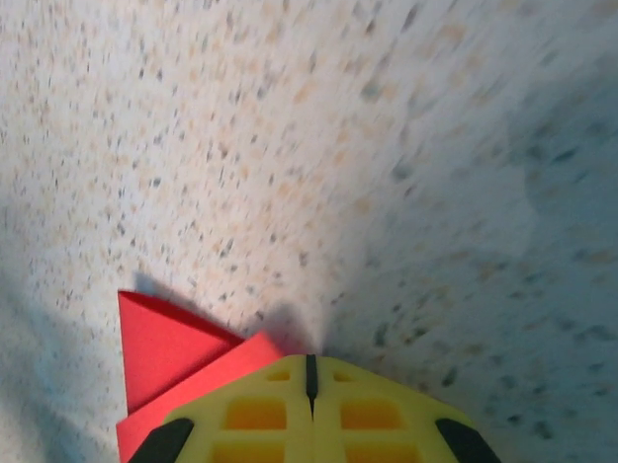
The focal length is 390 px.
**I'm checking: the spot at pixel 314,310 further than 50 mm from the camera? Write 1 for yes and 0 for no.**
1

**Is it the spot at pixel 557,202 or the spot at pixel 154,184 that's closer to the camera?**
spot at pixel 557,202

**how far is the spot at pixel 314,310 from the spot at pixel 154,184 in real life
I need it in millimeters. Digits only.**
65

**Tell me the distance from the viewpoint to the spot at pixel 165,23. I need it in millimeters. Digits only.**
105

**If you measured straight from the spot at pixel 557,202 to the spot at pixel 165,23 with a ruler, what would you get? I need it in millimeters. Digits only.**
105

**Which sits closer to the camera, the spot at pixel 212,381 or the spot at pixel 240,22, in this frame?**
spot at pixel 240,22

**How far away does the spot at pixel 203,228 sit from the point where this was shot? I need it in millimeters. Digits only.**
112

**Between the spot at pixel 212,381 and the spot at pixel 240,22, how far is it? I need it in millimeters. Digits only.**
97

